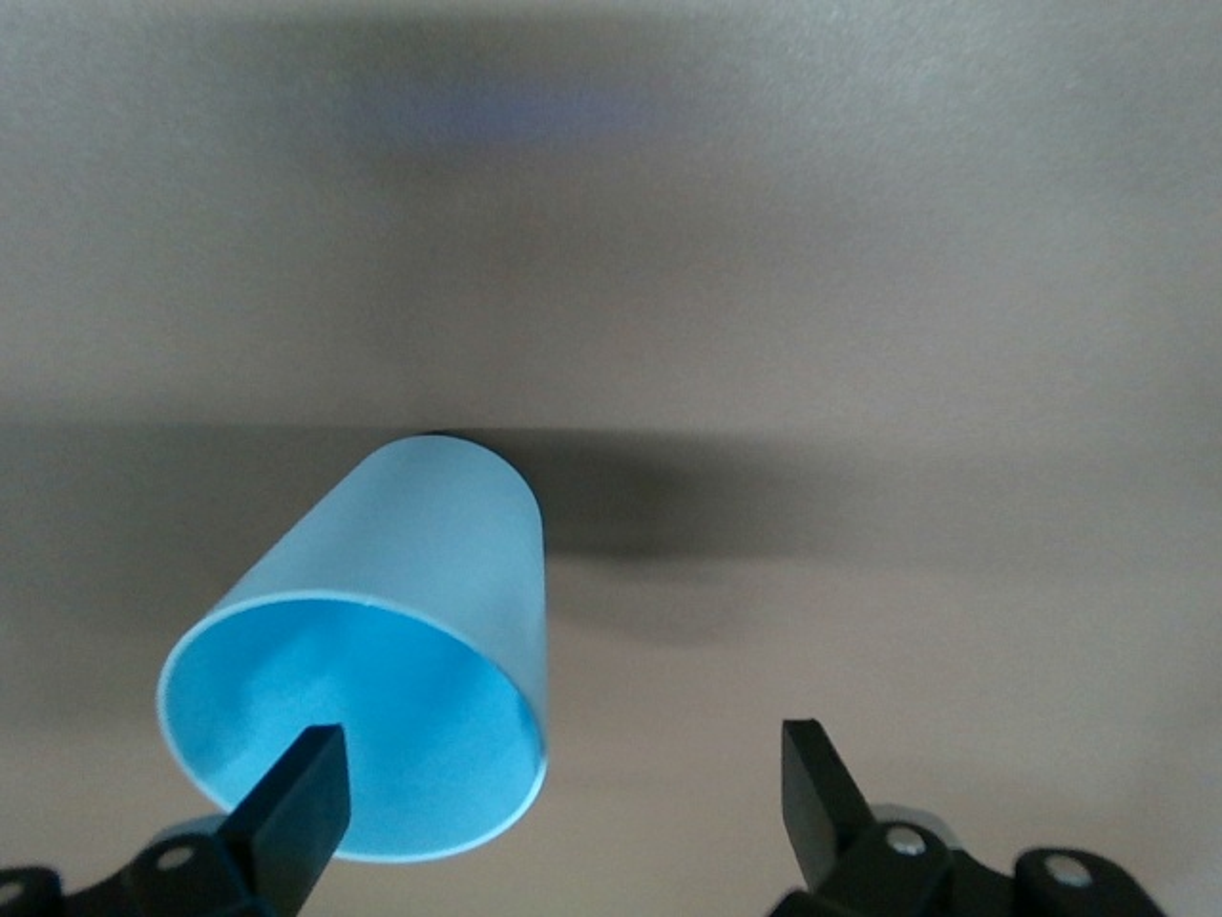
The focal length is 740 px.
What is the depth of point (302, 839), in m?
0.128
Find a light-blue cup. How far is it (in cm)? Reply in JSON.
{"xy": [396, 660], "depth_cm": 20.8}
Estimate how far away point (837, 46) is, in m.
0.160
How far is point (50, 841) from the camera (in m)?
0.306
